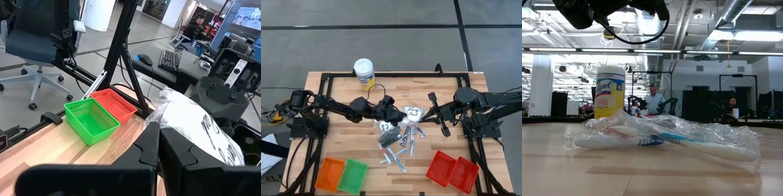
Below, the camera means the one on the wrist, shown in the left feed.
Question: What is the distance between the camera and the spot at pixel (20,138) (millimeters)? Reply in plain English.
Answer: The spot at pixel (20,138) has a depth from the camera of 472 millimeters.

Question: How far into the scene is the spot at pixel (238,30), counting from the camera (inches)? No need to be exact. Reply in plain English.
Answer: The spot at pixel (238,30) has a depth from the camera of 40 inches.

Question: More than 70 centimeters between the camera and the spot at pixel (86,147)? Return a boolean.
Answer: false

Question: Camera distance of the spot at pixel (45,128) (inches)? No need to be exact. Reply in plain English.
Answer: The spot at pixel (45,128) has a depth from the camera of 21 inches.

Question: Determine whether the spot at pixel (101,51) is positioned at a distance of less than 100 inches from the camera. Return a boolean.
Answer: false

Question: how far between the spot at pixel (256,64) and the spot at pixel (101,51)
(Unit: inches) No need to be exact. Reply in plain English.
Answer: The distance of the spot at pixel (256,64) from the spot at pixel (101,51) is about 140 inches.

